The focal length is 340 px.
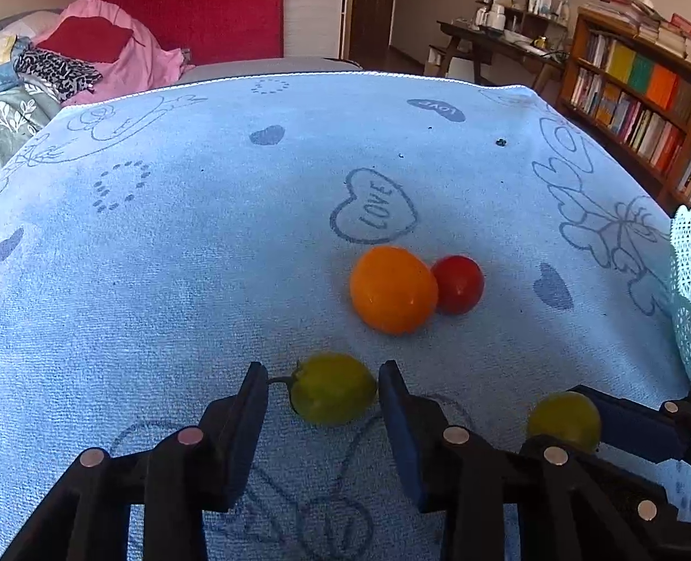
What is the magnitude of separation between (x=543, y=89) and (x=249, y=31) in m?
2.247

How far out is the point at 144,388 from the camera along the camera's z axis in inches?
4.73

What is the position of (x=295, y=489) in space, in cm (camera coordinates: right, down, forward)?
(-1.7, 7.5, 10.6)

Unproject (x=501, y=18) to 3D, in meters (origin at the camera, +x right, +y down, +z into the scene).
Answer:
(1.048, -1.698, 1.560)

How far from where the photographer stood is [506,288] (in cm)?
18.2

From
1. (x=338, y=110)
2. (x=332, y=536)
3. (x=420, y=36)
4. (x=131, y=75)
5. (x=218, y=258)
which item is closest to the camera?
(x=332, y=536)

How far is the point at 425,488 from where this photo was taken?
6.6 cm

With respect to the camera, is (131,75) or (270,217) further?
(131,75)

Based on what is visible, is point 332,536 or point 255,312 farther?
point 255,312

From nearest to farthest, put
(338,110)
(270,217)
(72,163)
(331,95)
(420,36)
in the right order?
(270,217), (72,163), (338,110), (331,95), (420,36)

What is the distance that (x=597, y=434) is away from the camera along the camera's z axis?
85 millimetres

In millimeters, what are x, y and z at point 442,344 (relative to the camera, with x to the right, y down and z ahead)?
(46, 30, 154)

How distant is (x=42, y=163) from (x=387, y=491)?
395mm

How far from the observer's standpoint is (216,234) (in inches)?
7.27

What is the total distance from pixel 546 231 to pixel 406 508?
0.696 feet

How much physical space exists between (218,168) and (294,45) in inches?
124.53

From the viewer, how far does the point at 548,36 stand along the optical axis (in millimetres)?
1499

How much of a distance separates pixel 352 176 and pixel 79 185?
0.222 metres

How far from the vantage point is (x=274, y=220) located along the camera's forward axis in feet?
0.650

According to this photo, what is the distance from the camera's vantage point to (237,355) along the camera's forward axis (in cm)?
13.8

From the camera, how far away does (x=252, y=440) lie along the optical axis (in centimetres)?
9.0

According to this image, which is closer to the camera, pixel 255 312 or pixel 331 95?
pixel 255 312

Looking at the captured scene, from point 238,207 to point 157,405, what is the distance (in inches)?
5.09
